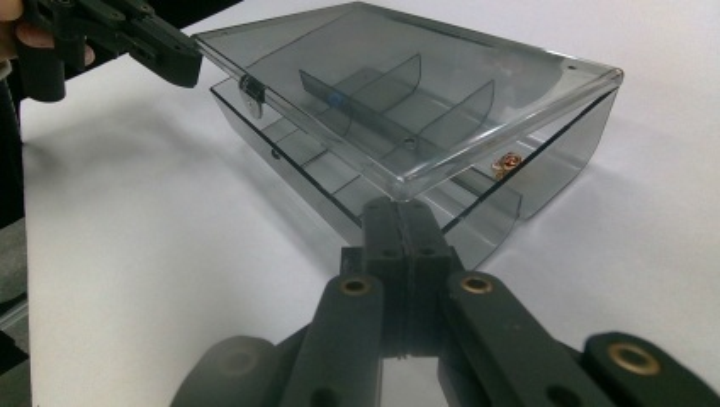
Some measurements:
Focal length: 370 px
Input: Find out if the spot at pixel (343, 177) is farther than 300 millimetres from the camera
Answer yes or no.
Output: no
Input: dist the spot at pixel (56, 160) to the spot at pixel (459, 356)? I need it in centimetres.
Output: ~36.7 centimetres
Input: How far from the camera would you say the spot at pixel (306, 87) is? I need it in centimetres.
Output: The camera is 17.0 centimetres from the spot at pixel (306, 87).
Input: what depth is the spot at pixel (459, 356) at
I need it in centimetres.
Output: Approximately 6.6 centimetres.
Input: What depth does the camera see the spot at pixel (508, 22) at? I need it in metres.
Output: About 0.294 metres from the camera.
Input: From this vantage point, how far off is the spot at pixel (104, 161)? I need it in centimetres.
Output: 28.6 centimetres or so.
